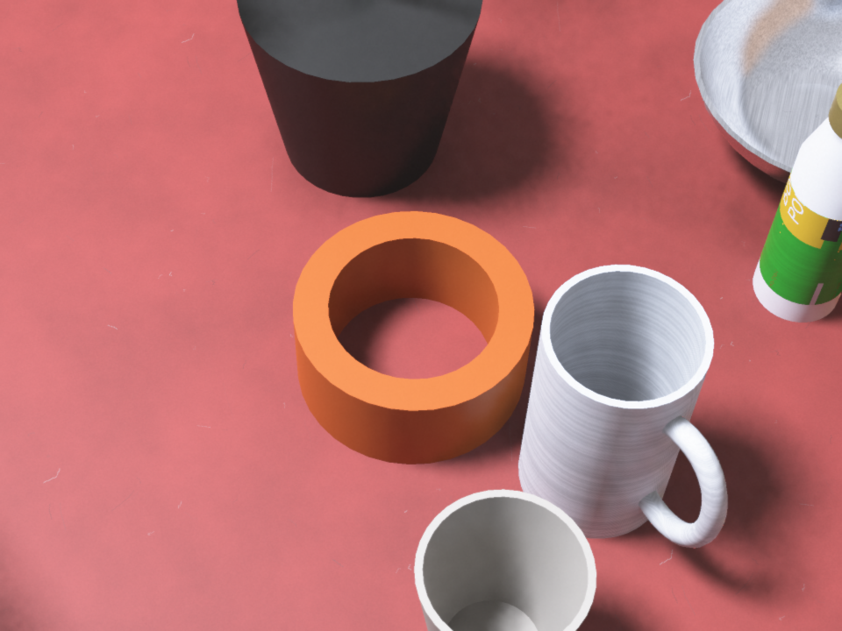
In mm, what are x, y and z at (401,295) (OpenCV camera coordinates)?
(-10, -10, 708)

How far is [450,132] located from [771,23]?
185 millimetres

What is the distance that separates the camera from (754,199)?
2.460 ft

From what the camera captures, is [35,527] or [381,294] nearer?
[35,527]

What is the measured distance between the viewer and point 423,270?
690 millimetres

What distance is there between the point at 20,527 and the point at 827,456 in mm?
362

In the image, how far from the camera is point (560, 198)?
747 millimetres

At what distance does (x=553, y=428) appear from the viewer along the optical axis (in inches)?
23.02

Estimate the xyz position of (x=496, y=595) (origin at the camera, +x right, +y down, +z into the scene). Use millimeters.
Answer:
(32, 118, 615)

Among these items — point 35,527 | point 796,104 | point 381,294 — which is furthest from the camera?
point 796,104

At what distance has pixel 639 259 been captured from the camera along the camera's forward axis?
72.6 cm

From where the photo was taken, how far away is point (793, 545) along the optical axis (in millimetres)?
641

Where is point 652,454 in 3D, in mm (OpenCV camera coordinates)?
(92, 55, 583)

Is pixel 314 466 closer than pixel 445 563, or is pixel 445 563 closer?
pixel 445 563

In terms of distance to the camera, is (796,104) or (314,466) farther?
(796,104)

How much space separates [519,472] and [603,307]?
95 millimetres

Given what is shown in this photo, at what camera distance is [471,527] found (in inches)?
22.54

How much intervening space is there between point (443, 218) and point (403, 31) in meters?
0.09

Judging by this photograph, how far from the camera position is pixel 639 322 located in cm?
60.9

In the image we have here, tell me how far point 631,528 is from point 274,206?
0.24 m

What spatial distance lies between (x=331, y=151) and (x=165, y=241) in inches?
3.78

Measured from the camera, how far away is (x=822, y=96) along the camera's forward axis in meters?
0.79

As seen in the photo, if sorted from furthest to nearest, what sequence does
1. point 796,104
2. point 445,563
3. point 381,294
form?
point 796,104, point 381,294, point 445,563
